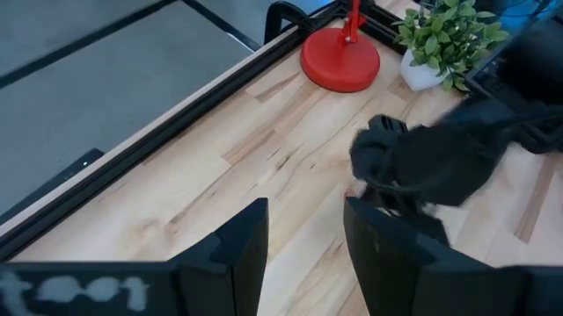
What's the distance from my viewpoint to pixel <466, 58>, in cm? 43.8 cm
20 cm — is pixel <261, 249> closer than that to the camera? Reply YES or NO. YES
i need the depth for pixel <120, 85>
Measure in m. 1.513 m
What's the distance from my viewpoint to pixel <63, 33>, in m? 1.642 m
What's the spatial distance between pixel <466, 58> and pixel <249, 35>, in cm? 161.6 cm
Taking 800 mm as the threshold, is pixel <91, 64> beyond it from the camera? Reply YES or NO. YES
